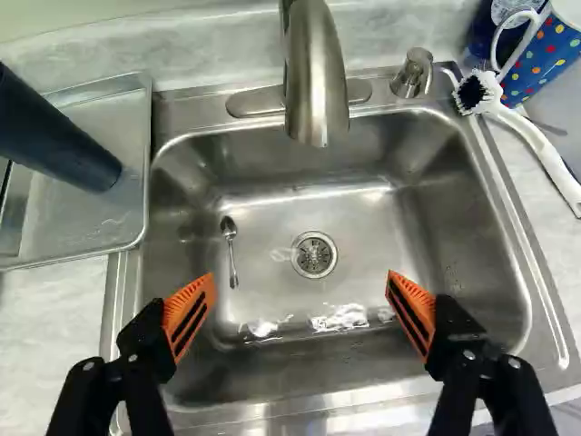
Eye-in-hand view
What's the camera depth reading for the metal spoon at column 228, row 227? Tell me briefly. Close to 20.8 in.
